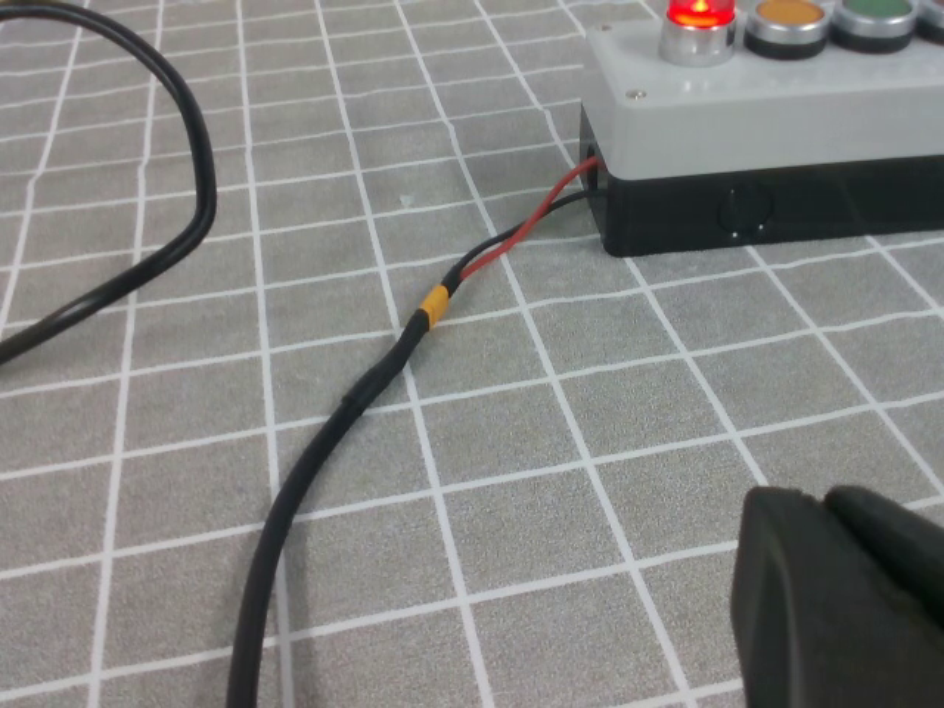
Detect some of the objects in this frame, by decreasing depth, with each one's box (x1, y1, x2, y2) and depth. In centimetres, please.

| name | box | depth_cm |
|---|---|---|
| black cable | [0, 0, 217, 366] | 29.8 |
| black cable | [226, 190, 605, 708] | 23.2 |

